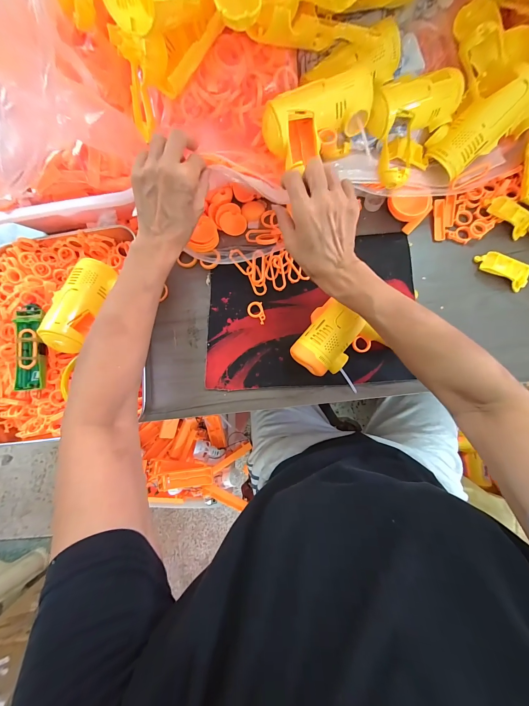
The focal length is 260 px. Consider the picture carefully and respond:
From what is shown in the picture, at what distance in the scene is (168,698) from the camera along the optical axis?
13.5 cm

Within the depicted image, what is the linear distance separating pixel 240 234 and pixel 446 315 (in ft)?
1.123

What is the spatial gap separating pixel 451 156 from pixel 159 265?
41.8cm

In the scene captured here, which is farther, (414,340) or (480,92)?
(480,92)

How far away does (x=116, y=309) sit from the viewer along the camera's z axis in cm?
26.8

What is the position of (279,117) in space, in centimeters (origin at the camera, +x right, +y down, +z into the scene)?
(1.8, -27.4, 30.8)

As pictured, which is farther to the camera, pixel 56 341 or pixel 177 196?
pixel 56 341

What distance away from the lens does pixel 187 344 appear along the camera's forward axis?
418 millimetres

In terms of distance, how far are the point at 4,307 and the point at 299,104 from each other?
0.487m

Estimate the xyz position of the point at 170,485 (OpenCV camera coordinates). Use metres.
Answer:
(-0.186, 0.264, 0.523)

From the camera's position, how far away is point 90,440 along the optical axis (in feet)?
0.751

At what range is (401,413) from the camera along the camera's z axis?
50.4 centimetres

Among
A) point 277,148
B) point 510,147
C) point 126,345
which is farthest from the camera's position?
point 510,147

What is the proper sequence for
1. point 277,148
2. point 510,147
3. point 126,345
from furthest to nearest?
point 510,147
point 277,148
point 126,345

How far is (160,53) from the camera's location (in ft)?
0.968

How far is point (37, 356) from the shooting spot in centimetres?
35.5

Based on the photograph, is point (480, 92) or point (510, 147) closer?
point (480, 92)

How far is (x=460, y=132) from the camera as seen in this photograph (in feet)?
1.153

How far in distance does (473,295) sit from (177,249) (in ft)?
1.376

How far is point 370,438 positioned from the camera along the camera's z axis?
1.486 ft

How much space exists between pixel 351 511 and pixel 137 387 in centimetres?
24.8

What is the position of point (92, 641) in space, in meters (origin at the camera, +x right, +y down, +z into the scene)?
(-0.099, 0.166, 0.151)

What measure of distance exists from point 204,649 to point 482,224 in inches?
22.28
